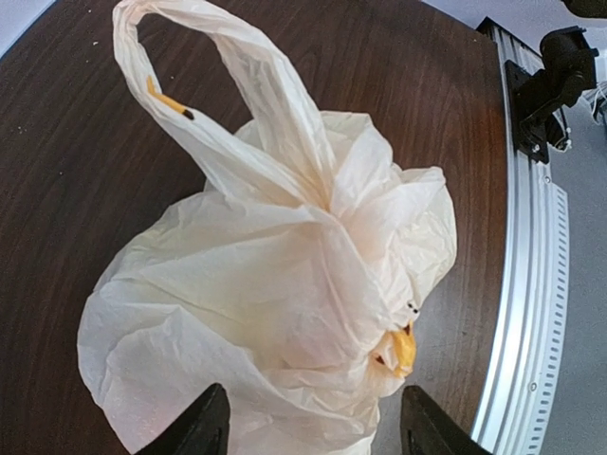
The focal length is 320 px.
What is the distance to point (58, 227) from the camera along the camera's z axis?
0.735 feet

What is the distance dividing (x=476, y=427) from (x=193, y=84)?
45.1 centimetres

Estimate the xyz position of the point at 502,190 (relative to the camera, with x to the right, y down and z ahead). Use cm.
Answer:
(22.9, -5.7, 33.5)

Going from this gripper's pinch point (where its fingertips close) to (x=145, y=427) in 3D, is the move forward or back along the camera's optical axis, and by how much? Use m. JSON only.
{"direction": "forward", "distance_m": 0.028}

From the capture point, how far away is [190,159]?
0.266 m

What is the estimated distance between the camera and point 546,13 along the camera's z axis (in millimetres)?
381

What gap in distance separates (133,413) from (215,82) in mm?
297

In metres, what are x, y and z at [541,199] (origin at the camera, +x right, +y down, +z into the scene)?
(0.305, -0.050, 0.347)

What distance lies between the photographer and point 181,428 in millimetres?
65

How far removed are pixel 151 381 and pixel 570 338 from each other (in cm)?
45.1

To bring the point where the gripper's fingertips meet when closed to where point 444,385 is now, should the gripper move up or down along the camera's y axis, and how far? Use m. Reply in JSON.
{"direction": "down", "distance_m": 0.086}

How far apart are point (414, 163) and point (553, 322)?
0.261 meters

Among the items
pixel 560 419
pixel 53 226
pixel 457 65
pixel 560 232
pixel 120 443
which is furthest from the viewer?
pixel 457 65

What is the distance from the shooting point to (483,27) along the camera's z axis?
0.471 meters

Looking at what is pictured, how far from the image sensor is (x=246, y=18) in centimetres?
32.6

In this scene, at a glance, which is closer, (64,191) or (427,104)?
(64,191)

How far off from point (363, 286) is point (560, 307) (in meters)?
0.365

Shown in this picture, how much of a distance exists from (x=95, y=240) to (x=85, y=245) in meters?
0.010

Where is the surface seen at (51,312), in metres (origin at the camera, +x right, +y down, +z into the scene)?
(-0.222, 0.064, 0.205)

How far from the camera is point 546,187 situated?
0.356m

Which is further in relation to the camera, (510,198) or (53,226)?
(510,198)

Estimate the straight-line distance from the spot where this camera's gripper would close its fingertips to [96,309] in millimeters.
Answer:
113

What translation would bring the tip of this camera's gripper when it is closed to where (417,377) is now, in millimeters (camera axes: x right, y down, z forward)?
(94, 73, 164)

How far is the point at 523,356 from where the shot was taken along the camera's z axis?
284 millimetres

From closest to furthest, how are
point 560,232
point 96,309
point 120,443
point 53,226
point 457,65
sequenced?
point 96,309, point 120,443, point 53,226, point 560,232, point 457,65

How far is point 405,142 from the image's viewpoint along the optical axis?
1.047ft
